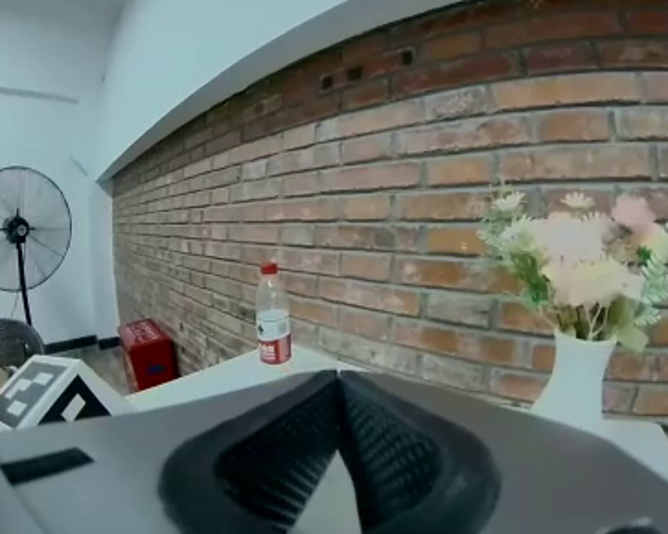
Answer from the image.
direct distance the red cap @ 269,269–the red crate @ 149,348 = 97.4 cm
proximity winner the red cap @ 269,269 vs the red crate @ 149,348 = The red cap
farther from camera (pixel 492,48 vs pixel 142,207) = Pixel 142,207
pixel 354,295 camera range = 55.6 cm
